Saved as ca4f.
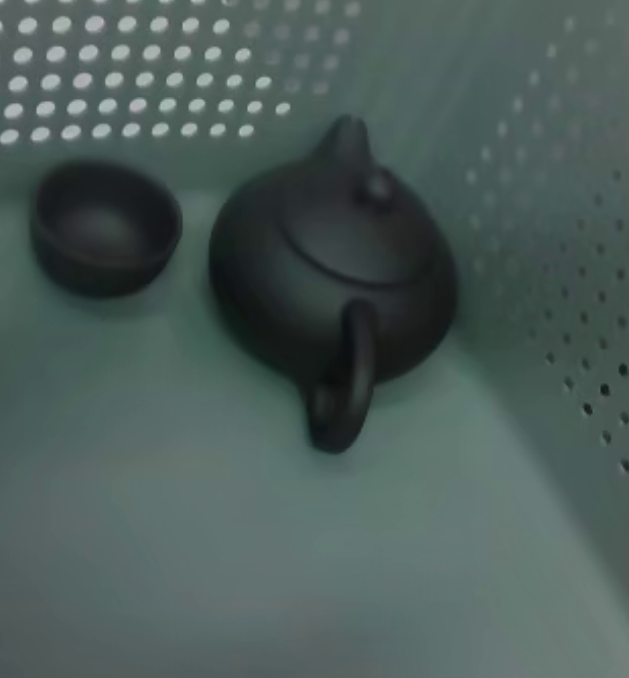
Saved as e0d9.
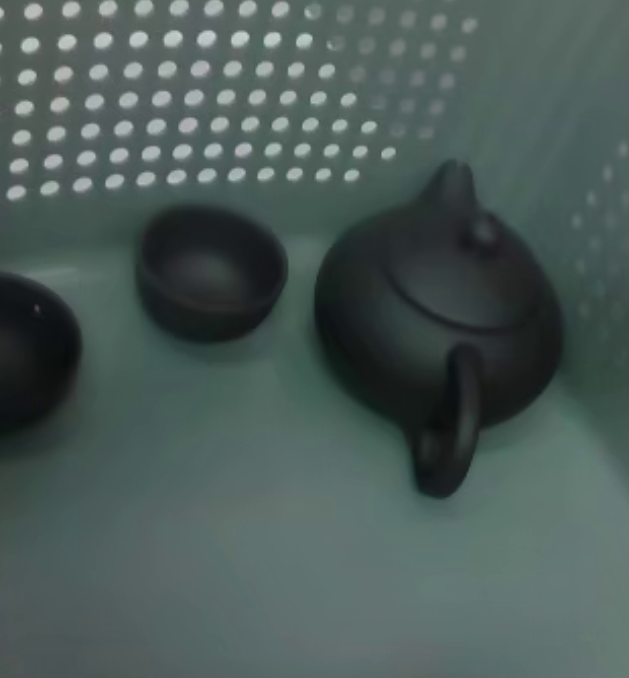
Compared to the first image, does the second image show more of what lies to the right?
No.
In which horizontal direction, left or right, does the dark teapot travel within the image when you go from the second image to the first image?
Left.
